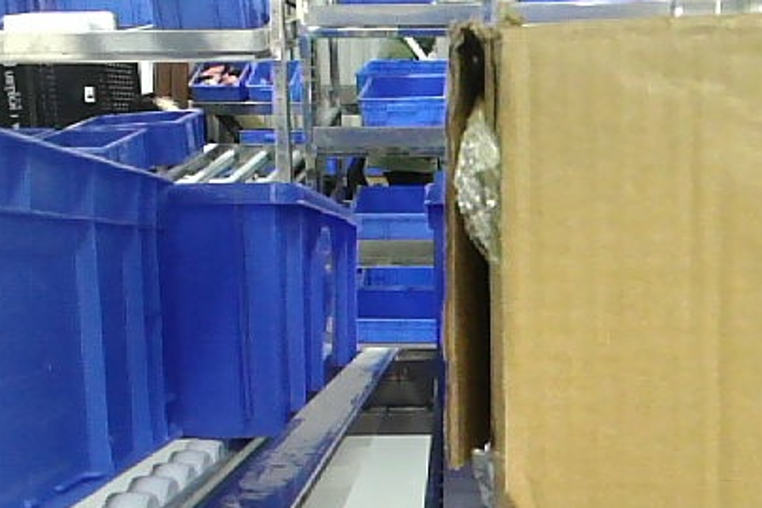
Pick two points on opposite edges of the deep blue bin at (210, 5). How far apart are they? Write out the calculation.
True span ≈ 31.0 cm
Opposite edges: (154, 7), (269, 3)
Apparent span = √((269 - 154)² + (7 - 3)²) = 115 px
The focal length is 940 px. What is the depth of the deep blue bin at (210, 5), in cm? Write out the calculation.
Distance = focal length · true span / apparent span = 940 · 31.0 / 115 = 253.4 cm
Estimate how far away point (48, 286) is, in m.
0.425
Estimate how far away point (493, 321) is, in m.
0.312
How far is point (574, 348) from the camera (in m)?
0.299
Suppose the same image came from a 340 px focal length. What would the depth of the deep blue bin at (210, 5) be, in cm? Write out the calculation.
Distance = focal length · true span / apparent span = 340 · 31.0 / 115 = 91.7 cm
